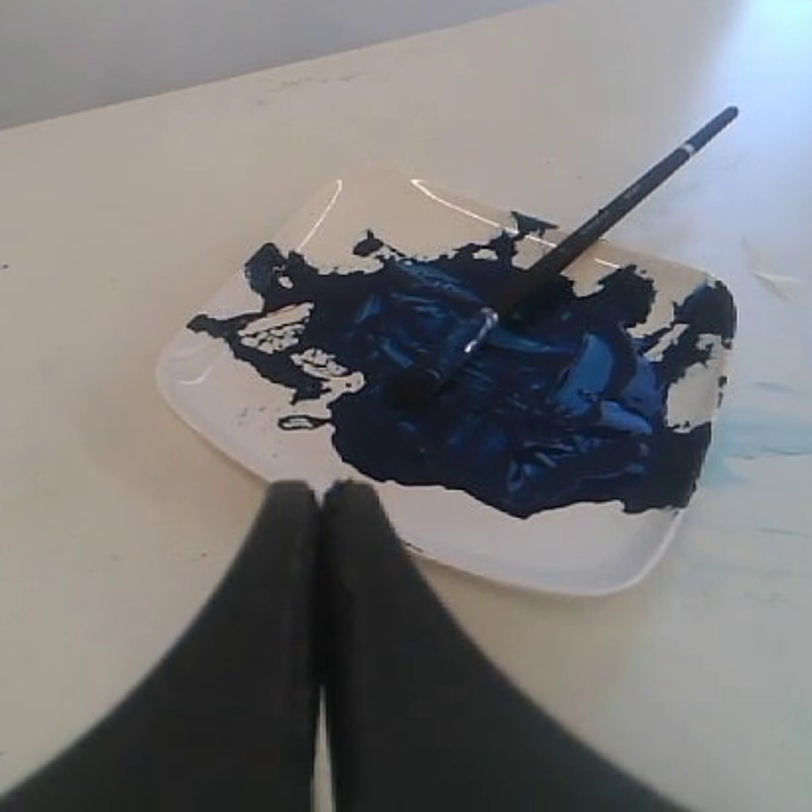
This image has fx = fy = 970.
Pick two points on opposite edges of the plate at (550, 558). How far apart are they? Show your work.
Actual size ~ 23.6 cm
Opposite edges: (210, 300), (699, 458)
Size in pixels = sqrt((699 - 210)**2 + (458 - 300)**2) = 514 px
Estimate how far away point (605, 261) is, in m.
0.53
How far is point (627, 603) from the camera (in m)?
0.38
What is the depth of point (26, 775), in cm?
32.3
